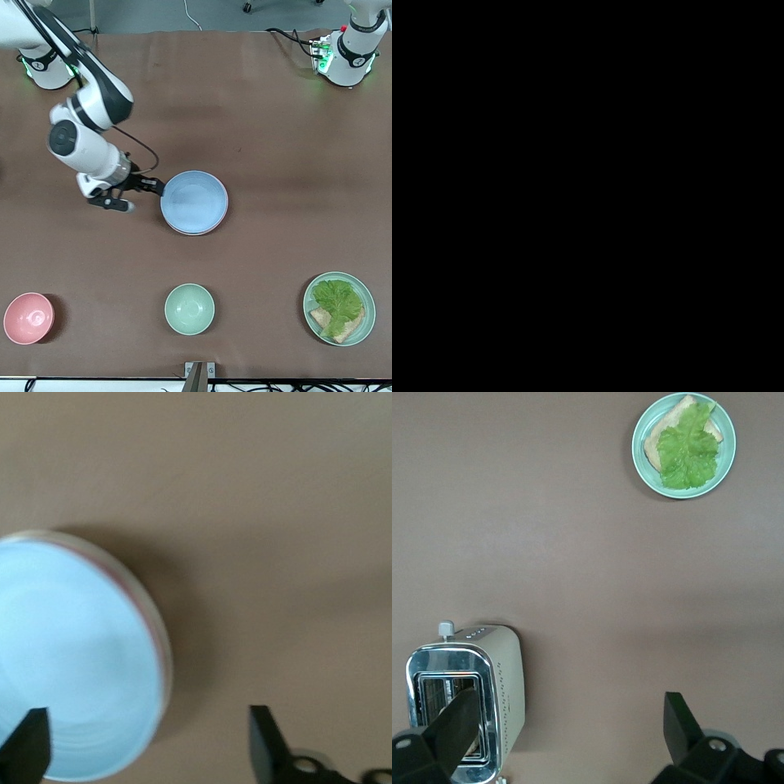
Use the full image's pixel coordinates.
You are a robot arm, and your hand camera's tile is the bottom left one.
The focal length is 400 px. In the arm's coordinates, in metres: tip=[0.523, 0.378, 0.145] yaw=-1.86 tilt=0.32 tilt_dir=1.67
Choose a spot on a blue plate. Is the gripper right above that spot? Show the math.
Blue plate: at (40, 669)
Going straight down, the gripper lands at: (213, 613)
Error right in the image: about -0.127 m
Error up in the image: about -0.045 m
Image right, in the arm's axes = (cos(yaw), sin(yaw)) = (cos(-1.86), sin(-1.86)) = (-0.285, -0.958)
Image up, in the arm's axes = (-sin(yaw), cos(yaw)) = (0.958, -0.285)
Move = error right * image right + error up * image up = -0.127 * (-0.285, -0.958) + (-0.045) * (0.958, -0.285) = (-0.007, 0.134) m
Target = tip + move = (0.523, 0.378) + (-0.007, 0.134) = (0.516, 0.512) m
Length of the move = sqrt((-0.007)^2 + 0.134^2) = 0.134 m
Lined up (within 0.02 m)? 0.134 >= 0.02, so no
